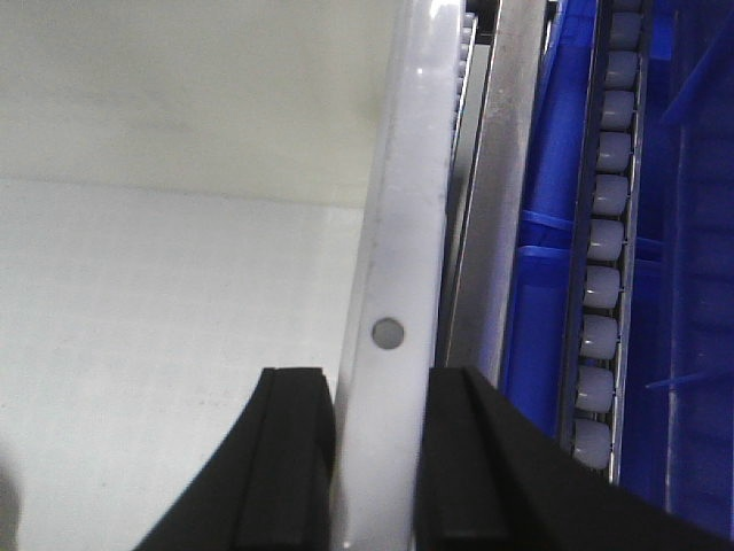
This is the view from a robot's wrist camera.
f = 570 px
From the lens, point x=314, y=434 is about 4 inches away.
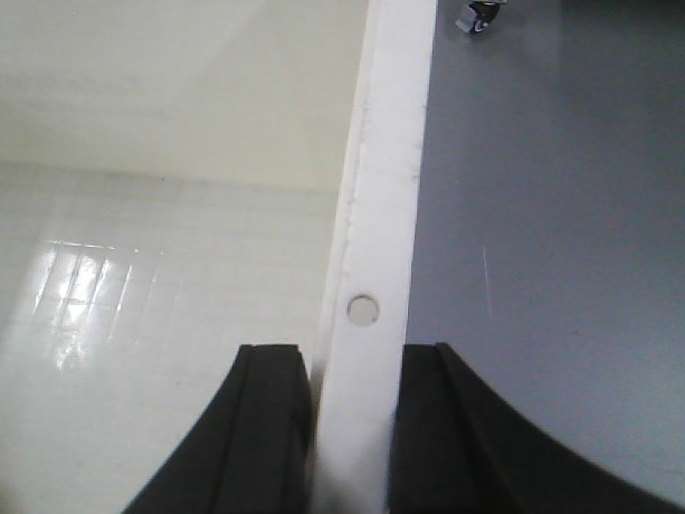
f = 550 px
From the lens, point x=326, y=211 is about 15 inches away.
